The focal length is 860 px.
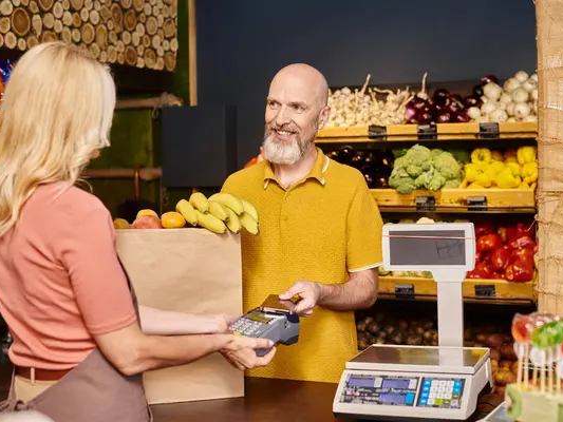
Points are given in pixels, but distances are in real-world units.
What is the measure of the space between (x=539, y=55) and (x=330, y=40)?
368 cm

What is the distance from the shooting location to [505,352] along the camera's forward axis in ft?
17.3

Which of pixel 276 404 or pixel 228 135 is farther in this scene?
pixel 228 135

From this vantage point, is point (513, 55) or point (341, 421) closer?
point (341, 421)

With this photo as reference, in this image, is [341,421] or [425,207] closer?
[341,421]

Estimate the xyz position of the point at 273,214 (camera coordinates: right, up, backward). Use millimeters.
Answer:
(-30, -13, -3091)

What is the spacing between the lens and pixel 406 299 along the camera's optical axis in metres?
5.43

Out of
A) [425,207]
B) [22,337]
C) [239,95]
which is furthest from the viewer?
[239,95]

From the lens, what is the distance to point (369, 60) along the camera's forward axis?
6.23 metres

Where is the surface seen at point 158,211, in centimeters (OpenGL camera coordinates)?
(-96, 0, -670)

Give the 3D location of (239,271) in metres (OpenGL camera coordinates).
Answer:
(-0.12, -0.18, -2.47)

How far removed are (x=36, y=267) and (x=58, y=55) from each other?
1.46 ft

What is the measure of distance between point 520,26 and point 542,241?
3.35m

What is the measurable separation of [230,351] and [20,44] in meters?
3.47

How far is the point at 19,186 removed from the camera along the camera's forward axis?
1.78 metres

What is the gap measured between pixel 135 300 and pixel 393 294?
367 cm

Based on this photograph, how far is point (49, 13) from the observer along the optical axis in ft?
17.4

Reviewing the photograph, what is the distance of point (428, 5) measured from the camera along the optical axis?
6041mm

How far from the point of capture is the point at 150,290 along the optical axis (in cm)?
240

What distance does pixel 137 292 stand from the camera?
2387 mm

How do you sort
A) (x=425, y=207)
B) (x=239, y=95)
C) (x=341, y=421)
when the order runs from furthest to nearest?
(x=239, y=95), (x=425, y=207), (x=341, y=421)

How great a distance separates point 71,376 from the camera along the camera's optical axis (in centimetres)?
186

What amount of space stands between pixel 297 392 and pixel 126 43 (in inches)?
163
